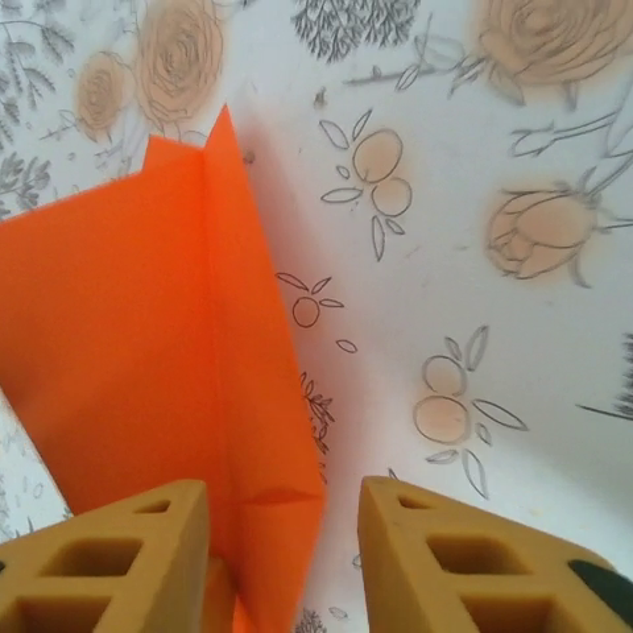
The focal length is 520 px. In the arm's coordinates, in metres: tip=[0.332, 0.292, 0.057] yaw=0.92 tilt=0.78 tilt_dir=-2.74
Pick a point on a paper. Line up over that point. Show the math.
Paper: at (166, 273)
Going straight down, the gripper lands at: (393, 445)
Offset right in the picture ≈ -0.054 m
Offset up in the picture ≈ 0.041 m
Picture right, in the arm's axes = (cos(yaw), sin(yaw)) = (cos(0.92), sin(0.92)) = (0.606, 0.796)
Picture up, in the arm's axes = (-sin(yaw), cos(yaw)) = (-0.796, 0.606)
Move = offset right · picture right + offset up · picture up = -0.054 · (0.606, 0.796) + 0.041 · (-0.796, 0.606) = (-0.065, -0.018) m
New position = tip + move = (0.332, 0.292) + (-0.065, -0.018) = (0.267, 0.274) m
Length of the move = √((-0.065)² + (-0.018)²) = 0.067 m
Lined up before the move (within 0.02 m)? 0.067 ≥ 0.02, so no
